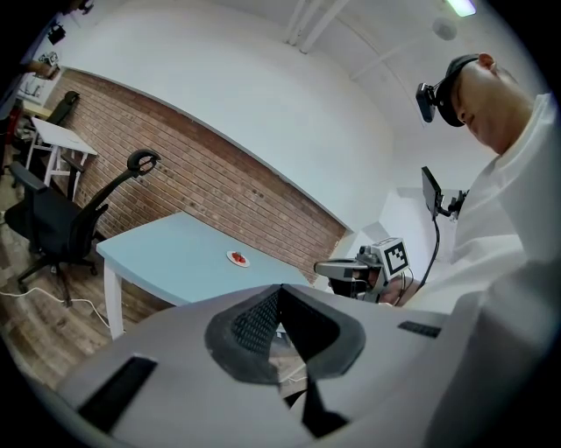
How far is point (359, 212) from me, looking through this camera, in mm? 1362
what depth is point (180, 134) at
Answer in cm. 82.1
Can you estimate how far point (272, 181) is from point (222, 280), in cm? 89.3
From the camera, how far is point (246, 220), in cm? 113.2
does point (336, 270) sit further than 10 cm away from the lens Yes.
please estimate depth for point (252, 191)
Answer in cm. 110.5
